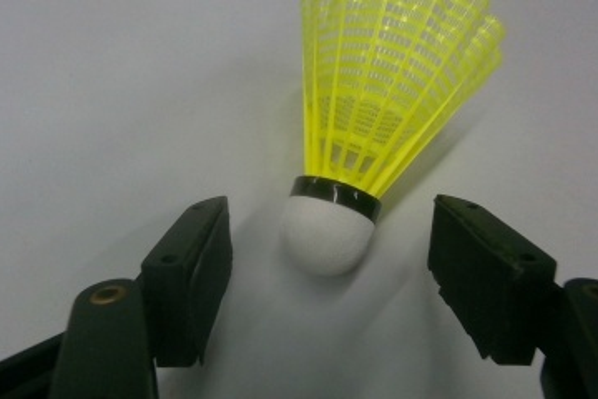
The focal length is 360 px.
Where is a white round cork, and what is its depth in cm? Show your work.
Location: (326, 230)
Edge pixels: (283, 226), (366, 250)
Apparent size = √((366 − 283)² + (250 − 226)²) = 86 px
Physical size ≈ 2.1 cm
Distance = focal length × physical size / apparent size = 360 × 2.1 / 86 = 8.8 cm
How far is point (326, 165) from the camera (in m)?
0.091
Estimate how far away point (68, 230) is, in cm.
11.0
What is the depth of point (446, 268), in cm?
8.4
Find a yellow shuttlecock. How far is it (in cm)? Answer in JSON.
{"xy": [402, 55], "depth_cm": 8.4}
